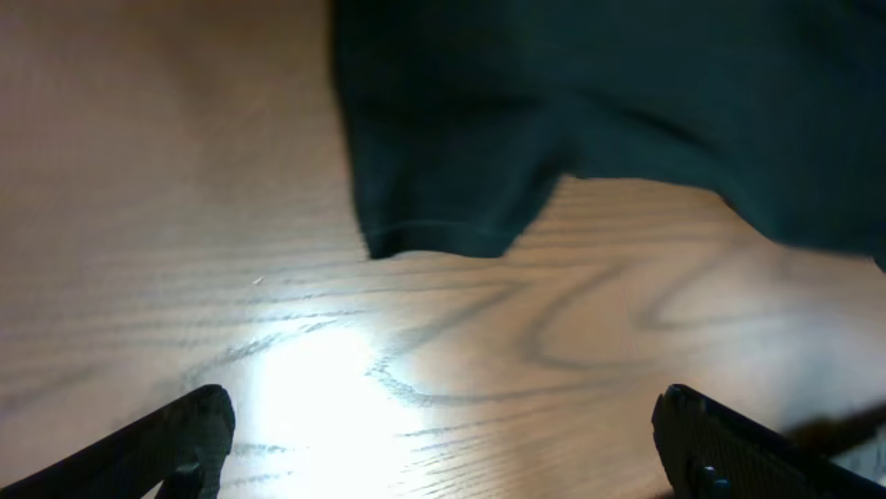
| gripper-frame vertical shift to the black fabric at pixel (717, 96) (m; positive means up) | +0.033 |
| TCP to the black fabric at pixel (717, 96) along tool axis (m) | 0.243 |
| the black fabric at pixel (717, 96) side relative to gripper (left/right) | right |
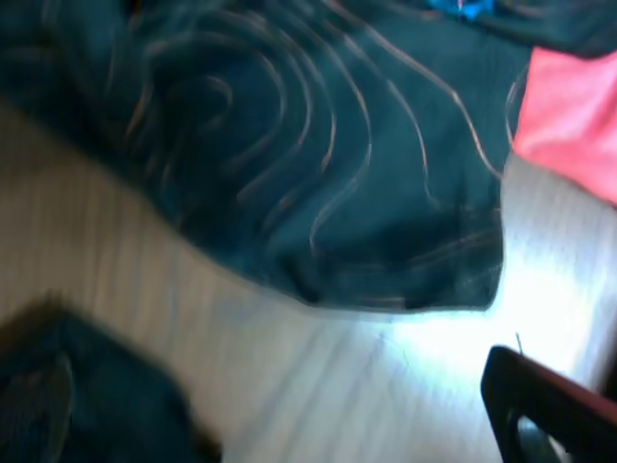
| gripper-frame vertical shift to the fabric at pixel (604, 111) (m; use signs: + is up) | +0.043 |
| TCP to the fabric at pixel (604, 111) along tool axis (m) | 0.114 |
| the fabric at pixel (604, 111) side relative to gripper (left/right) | right |
